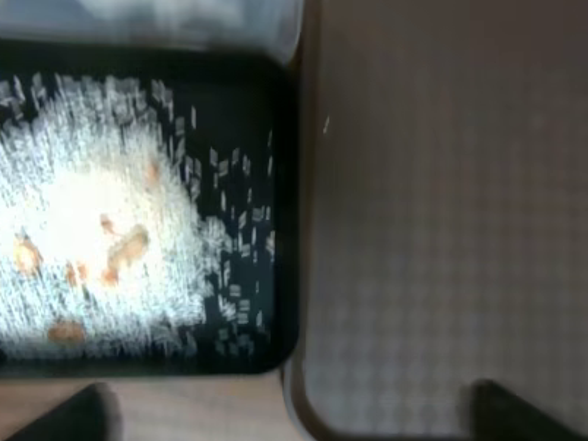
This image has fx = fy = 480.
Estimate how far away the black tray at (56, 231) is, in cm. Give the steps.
True span ≈ 19.2 cm
Edge pixels: (56, 44), (56, 375)
Span in the image = 375 - 44 = 331 px
Depth = focal length * true span / span in the image = 480 * 19.2 / 331 = 27.8 cm
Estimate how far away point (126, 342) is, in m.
0.28
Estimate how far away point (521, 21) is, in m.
0.35
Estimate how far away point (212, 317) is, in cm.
29.3
